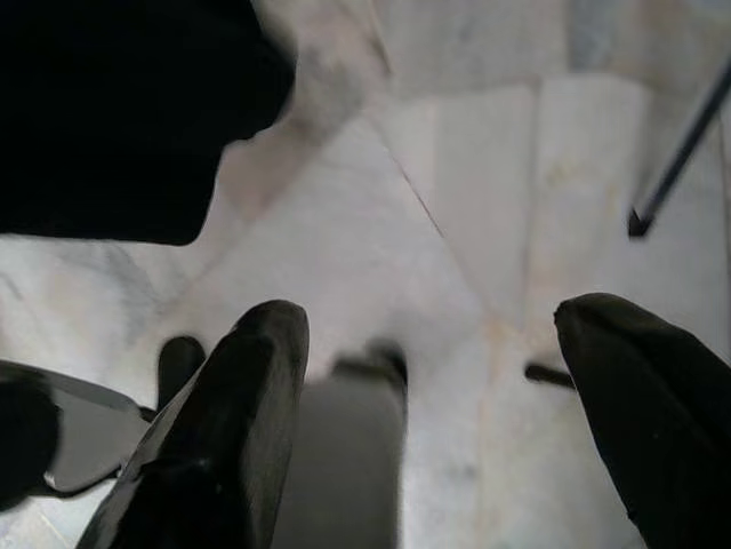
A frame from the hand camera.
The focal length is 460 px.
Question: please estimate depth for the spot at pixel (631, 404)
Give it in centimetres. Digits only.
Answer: 7.3

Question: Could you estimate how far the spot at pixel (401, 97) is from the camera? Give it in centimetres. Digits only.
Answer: 61.6

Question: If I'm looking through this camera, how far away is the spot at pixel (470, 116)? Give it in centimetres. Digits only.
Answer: 61.1

